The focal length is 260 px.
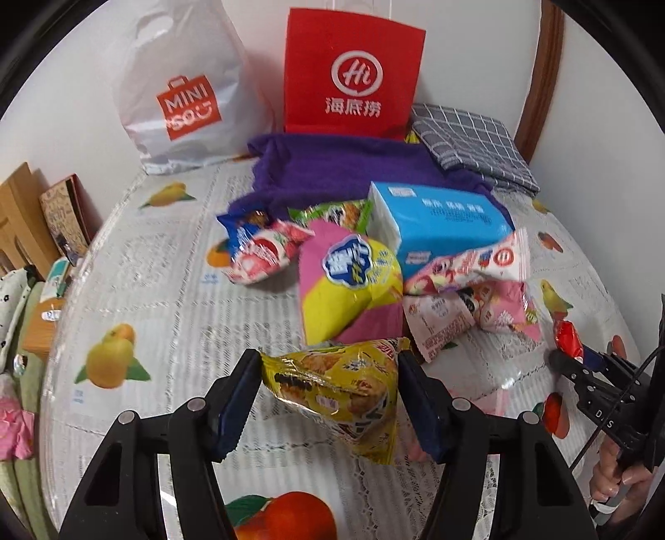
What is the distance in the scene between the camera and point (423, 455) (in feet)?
0.454

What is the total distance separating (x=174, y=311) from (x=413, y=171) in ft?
1.321

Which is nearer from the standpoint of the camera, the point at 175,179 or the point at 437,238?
the point at 437,238

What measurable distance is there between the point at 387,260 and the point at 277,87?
0.471 m

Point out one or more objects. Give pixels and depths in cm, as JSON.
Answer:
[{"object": "yellow snack bag", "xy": [337, 386], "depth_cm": 8.3}, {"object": "pink packet", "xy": [513, 309], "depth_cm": 16.8}, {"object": "tablecloth", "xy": [166, 291], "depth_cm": 20.2}]

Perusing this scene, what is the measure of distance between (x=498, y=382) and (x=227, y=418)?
0.208m

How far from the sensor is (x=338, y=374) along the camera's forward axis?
3.53 inches

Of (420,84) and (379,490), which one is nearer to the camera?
(379,490)

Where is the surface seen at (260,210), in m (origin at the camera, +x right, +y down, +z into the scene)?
(-0.070, -0.081, 0.250)

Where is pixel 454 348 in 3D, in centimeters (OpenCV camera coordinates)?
(10.5, 5.0, 19.1)

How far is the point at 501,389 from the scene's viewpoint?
16.7 centimetres

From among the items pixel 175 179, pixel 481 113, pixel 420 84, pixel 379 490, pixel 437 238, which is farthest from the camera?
pixel 481 113

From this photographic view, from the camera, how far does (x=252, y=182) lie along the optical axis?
323 millimetres

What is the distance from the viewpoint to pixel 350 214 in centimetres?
20.6

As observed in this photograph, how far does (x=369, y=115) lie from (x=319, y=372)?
439mm

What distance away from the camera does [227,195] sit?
11.83 inches

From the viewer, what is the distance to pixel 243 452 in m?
0.132

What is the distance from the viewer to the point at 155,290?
0.660ft
